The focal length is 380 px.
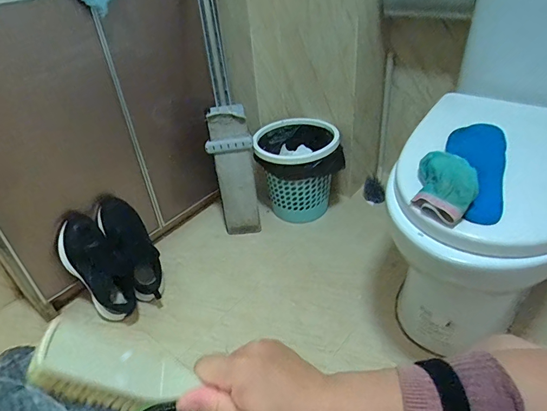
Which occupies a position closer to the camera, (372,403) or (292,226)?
(372,403)

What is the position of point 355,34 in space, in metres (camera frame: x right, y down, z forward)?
(0.221, -0.463, 1.023)

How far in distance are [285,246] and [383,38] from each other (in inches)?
28.25

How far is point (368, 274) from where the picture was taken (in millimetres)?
1060

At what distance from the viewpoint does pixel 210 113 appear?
1.086m

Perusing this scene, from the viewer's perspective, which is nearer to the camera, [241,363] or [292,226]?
[241,363]

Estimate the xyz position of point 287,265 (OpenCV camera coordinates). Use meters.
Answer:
(0.042, 0.179, 1.117)

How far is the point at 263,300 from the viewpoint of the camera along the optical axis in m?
1.018

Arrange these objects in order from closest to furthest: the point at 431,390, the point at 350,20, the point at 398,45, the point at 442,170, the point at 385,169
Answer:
the point at 431,390, the point at 442,170, the point at 350,20, the point at 398,45, the point at 385,169

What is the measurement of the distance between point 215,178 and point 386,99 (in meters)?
0.611

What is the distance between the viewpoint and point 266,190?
1.225 metres

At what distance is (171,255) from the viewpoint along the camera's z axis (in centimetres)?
116.0

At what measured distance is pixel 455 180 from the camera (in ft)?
1.916

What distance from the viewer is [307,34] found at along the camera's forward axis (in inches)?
43.55

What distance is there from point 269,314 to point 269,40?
816 mm

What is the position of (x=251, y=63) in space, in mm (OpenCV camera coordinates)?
(-67, -422, 1122)

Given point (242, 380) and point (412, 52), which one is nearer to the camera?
point (242, 380)

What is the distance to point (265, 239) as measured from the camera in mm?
1202

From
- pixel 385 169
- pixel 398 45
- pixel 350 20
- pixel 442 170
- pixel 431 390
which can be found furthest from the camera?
pixel 385 169

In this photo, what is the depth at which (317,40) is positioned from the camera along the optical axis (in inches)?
43.16

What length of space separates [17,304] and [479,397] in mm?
1194

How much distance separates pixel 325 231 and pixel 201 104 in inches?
21.79

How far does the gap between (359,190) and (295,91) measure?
0.394 m
